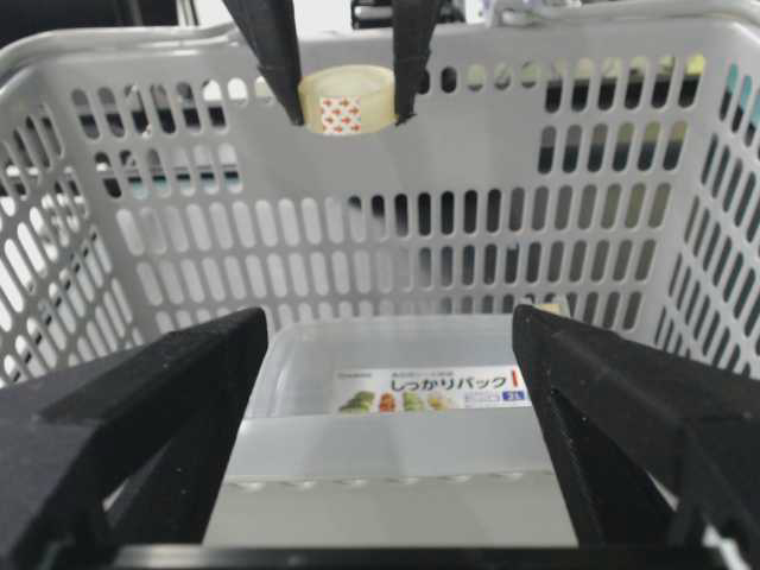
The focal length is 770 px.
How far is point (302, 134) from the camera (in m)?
0.366
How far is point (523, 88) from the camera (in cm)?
35.8
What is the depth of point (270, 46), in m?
0.223
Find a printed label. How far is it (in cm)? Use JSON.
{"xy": [341, 112], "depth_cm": 23.1}
